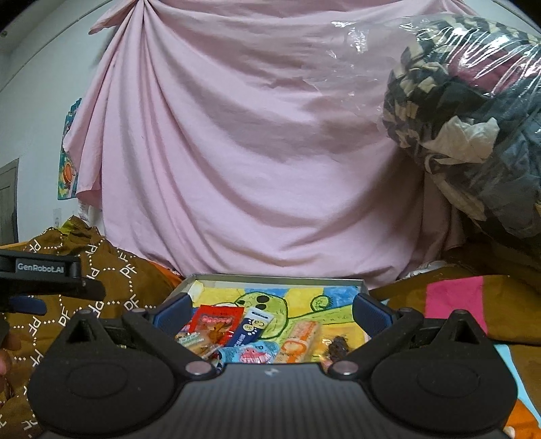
which one closer to camera, the spot at pixel column 88, row 206 or the spot at pixel column 296, row 50?
spot at pixel column 296, row 50
please estimate depth for the spot at pixel column 249, row 145
(Unit: mm) Leave out the unit.
511
the depth at the spot at pixel column 420, row 280, in mm? Leave out the unit.
340
Using depth, how far is the spot at pixel column 345, row 53 from the spot at pixel column 88, row 206, in mm? Leave out the unit.
766
what depth is the spot at pixel column 155, row 169 at
(Unit: mm) Leave out the unit.
510
What's the distance to the spot at pixel column 145, row 240 from the camera position, in mm? Leave out the unit.
527
The spot at pixel column 345, row 53 is how far from the camera, in mm? Leave out the unit.
364
